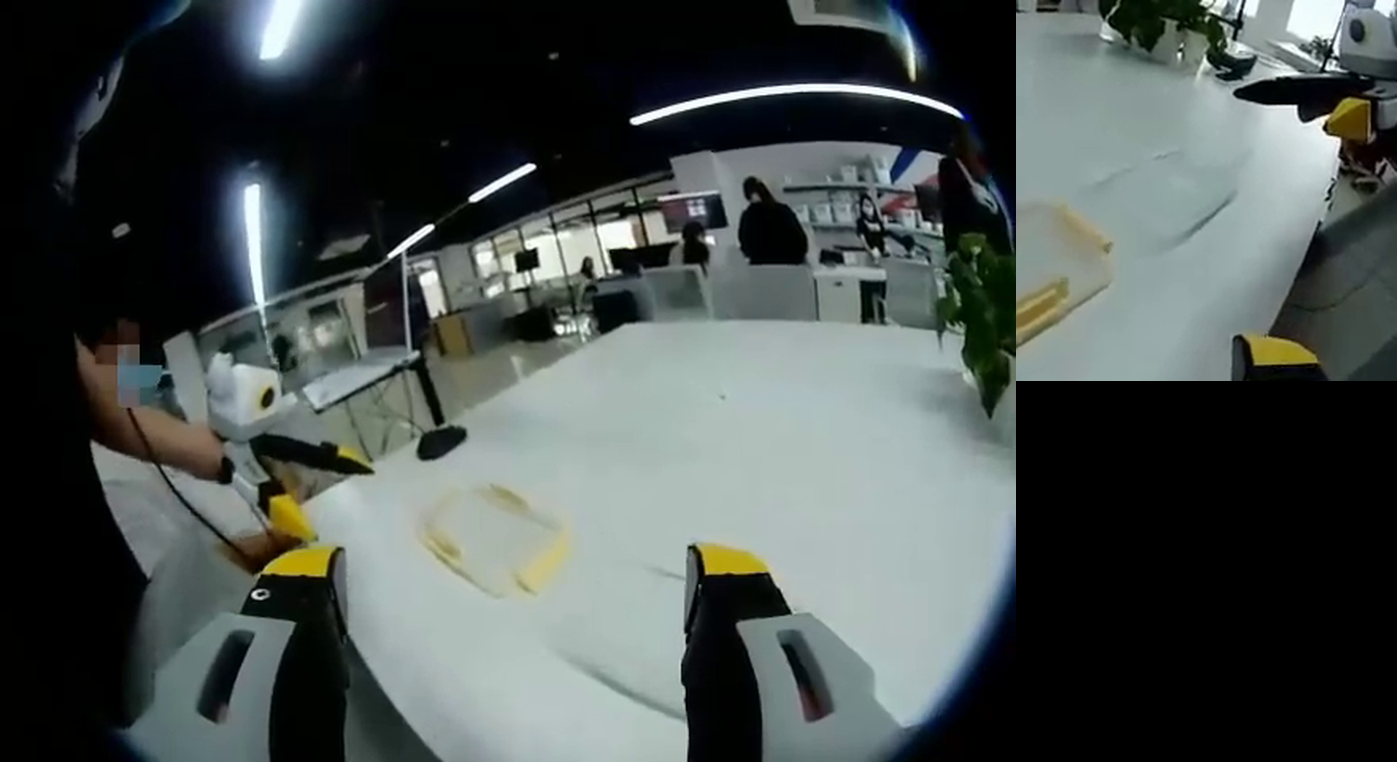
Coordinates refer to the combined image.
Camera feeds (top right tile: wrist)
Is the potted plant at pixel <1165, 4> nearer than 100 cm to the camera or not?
Yep.
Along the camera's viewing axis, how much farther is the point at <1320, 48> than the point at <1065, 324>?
378.0 cm.
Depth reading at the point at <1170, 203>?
38.5 cm.
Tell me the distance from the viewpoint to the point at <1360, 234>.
40.2 cm.
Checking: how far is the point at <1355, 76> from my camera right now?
33.3 cm.
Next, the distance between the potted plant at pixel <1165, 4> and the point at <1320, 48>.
380.6 cm.
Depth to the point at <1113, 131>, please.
47.8 cm.
